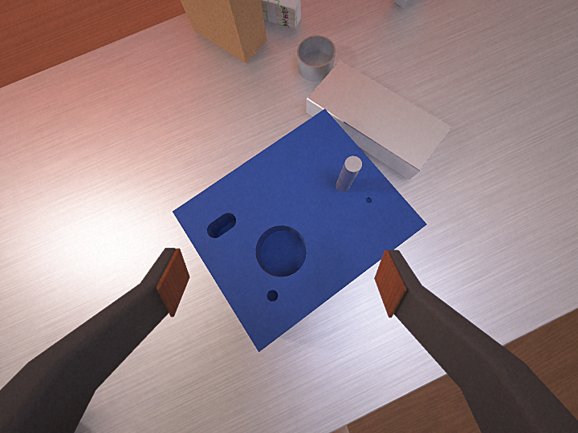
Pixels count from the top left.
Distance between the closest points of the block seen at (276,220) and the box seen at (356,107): 0.6 in
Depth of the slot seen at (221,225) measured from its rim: 1.1 in
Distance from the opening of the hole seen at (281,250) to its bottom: 1.0 in
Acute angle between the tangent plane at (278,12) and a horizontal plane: 90 degrees
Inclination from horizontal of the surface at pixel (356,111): 0 degrees
